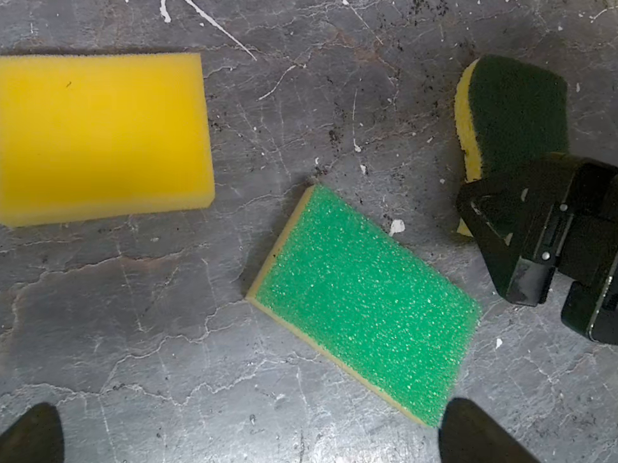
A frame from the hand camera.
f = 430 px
Suppose two copies of the yellow sponge at column 98, row 139 slid sideways at the same speed in opposite directions. Which way, left or right, is the one that exits the photo last going?
(A) right
(B) left
A
From the camera's viewpoint, would 'go left of the yellow sponge at column 98, row 139' be a good hint for finding the bright green sponge at column 364, row 301?
(A) yes
(B) no
B
If a gradient fades the image to black at its top edge, which of the bright green sponge at column 364, row 301 or the yellow sponge at column 98, row 139 would be dimmed more?
(A) the yellow sponge
(B) the bright green sponge
A
For the bright green sponge at column 364, row 301 to switch to the other side of the gripper, must it move right or left in the camera's view?
(A) right
(B) left
B
